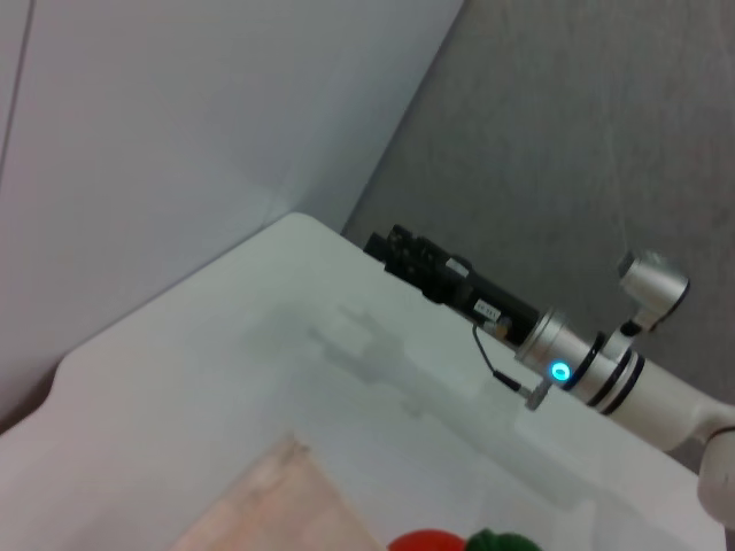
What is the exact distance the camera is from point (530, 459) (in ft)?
2.17

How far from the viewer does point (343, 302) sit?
0.72 metres

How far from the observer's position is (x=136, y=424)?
0.51 meters

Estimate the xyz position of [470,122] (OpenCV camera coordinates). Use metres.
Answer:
(0.158, -0.224, 1.002)

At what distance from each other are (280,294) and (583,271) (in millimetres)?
521

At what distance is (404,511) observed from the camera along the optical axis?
551 millimetres

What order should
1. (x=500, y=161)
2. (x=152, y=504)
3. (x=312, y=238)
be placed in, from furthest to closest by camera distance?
1. (x=500, y=161)
2. (x=312, y=238)
3. (x=152, y=504)

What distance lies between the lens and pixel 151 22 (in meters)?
0.38

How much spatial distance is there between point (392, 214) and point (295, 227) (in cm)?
34.3

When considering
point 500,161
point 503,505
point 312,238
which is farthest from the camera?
point 500,161

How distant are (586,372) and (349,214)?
0.64 meters

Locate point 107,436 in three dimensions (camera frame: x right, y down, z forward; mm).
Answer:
(-174, 109, 487)

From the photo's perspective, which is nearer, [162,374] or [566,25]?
[162,374]

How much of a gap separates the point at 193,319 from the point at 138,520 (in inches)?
7.81

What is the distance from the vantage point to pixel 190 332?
59.7 cm

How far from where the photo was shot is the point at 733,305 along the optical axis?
3.141 feet

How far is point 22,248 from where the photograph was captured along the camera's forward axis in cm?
40.2

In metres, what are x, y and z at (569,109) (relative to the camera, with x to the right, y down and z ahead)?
(0.280, -0.227, 0.942)

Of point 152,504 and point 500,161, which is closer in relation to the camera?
point 152,504

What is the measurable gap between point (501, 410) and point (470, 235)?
41.9 cm

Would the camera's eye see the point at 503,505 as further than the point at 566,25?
No

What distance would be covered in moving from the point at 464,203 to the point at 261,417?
59.1 centimetres

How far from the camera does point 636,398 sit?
517 mm
